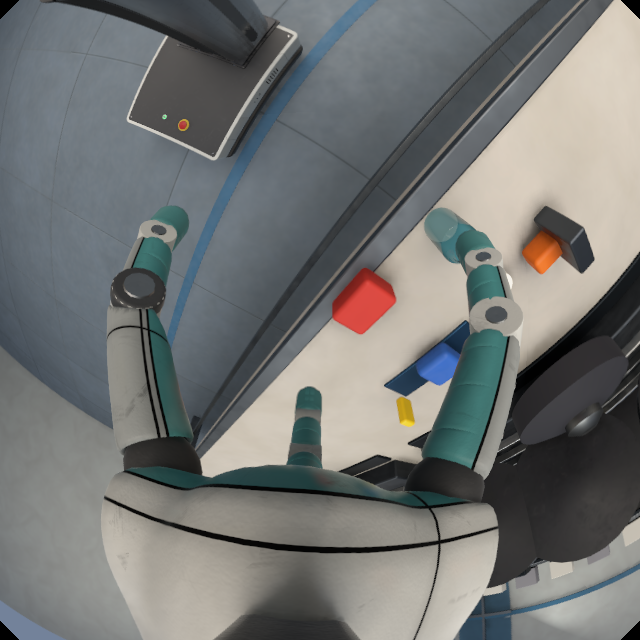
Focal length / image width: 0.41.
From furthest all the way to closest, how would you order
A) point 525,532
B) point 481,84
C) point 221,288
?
point 221,288
point 481,84
point 525,532

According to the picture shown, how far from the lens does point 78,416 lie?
2.908m

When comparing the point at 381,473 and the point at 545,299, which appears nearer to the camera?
the point at 545,299

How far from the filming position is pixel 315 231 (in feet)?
4.018

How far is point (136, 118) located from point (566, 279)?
1447 mm

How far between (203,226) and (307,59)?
0.945 m

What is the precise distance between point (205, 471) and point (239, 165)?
1.521 metres

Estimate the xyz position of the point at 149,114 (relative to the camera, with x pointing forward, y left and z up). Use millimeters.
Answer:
(643, 651, 785)

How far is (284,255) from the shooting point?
131.1cm

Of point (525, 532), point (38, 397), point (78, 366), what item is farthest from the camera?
point (38, 397)

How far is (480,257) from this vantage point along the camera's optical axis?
0.290 feet

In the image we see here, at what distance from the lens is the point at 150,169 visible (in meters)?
0.995

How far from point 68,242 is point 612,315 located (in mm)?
2735

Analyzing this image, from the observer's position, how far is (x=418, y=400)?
0.629 m

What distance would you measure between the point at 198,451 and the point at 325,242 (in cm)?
102.0

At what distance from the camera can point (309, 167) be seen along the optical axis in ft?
3.377

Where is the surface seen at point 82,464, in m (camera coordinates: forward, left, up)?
(2.495, 3.714, -2.260)

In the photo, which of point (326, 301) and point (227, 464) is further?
point (227, 464)

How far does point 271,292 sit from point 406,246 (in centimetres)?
115.3

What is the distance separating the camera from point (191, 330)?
166.9 cm

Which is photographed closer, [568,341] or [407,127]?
[568,341]

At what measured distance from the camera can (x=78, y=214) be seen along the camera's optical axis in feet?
3.601

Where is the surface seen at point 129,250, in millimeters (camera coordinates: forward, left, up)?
(1283, 1159, 423)
